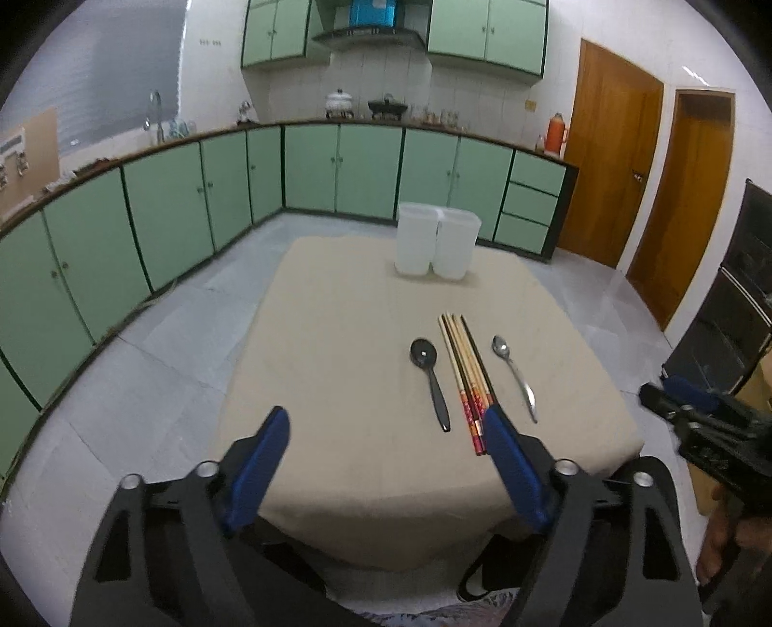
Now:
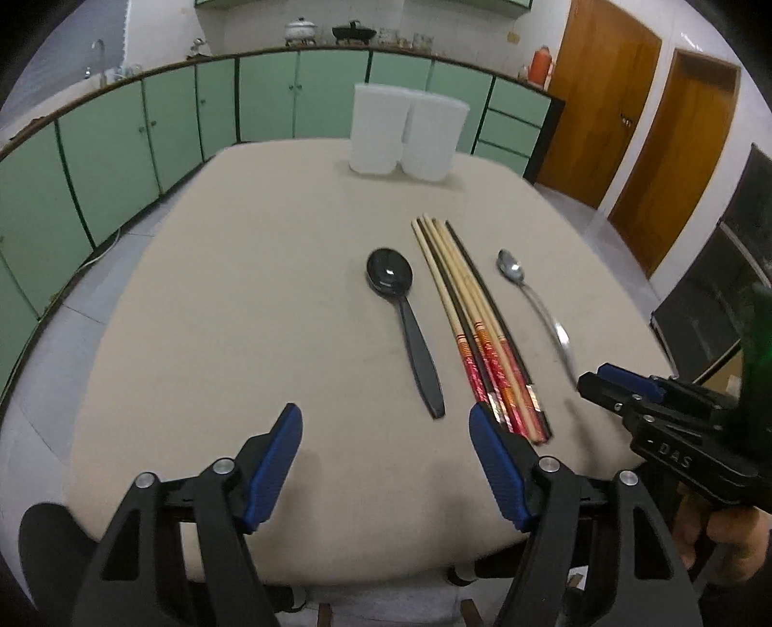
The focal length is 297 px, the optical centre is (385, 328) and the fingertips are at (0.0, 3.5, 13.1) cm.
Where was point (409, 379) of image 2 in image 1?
[432, 412]
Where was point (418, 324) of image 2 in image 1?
[438, 384]
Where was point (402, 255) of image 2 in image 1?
[431, 343]
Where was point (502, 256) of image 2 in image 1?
[495, 340]
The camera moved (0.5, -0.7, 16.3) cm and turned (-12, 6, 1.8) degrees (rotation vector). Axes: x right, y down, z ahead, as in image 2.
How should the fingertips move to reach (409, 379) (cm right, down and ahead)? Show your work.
Same point in image 1: (432, 412)
Lens distortion: too large to triangulate
Estimated depth ≈ 18.0 cm
Right of the camera = (x - centre x) · depth / focal length = (409 - 385) · 18.0 / 297 = 1.5 cm
Down from the camera = (y - centre y) · depth / focal length = (379 - 328) · 18.0 / 297 = 3.1 cm
Offset = (right, down, depth) - fingertips = (1.5, 3.1, 18.0) - (0.0, 3.5, 13.1) = (1.5, -0.4, 4.9) cm
Between the fingers? no
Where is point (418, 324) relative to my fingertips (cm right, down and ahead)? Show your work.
Same point in image 1: (438, 384)
Lens distortion: too large to triangulate
Estimated depth ≈ 20.4 cm
Right of the camera = (x - centre x) · depth / focal length = (418 - 385) · 20.4 / 297 = 2.3 cm
Down from the camera = (y - centre y) · depth / focal length = (324 - 328) · 20.4 / 297 = -0.3 cm
Offset = (right, down, depth) - fingertips = (2.3, -0.3, 20.4) - (0.0, 3.5, 13.1) = (2.3, -3.8, 7.3) cm
Between the fingers? no
